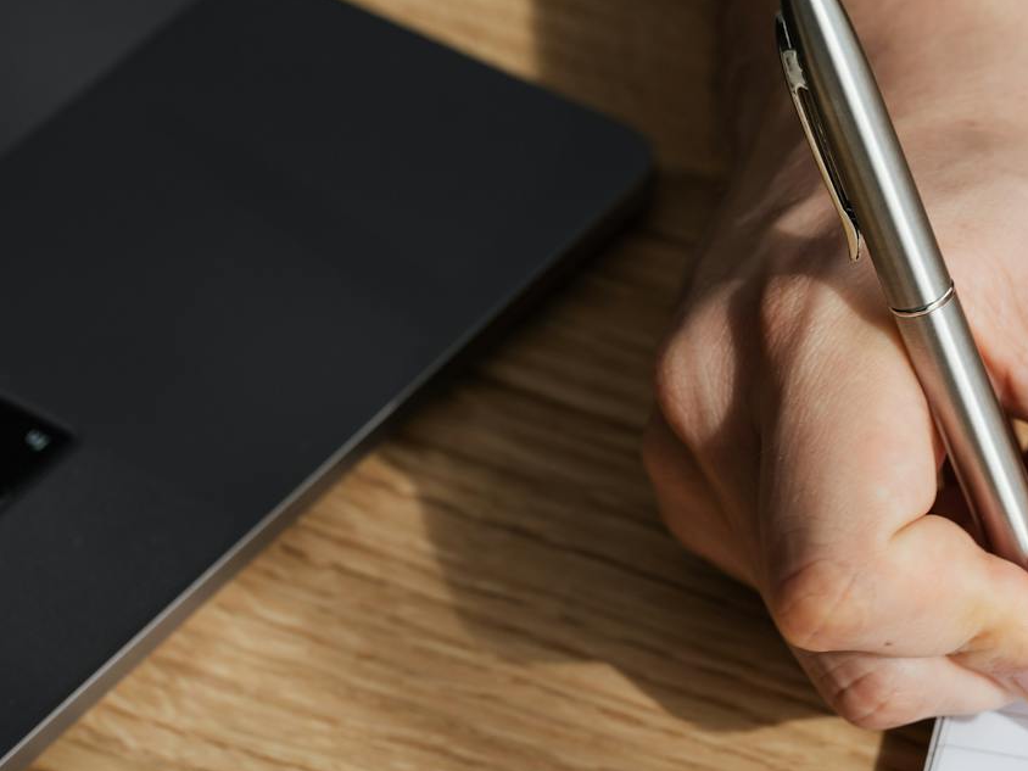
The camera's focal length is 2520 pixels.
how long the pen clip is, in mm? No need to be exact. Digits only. 34
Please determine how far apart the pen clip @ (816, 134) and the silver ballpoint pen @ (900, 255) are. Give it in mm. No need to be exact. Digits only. 20
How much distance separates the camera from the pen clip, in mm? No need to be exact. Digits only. 343
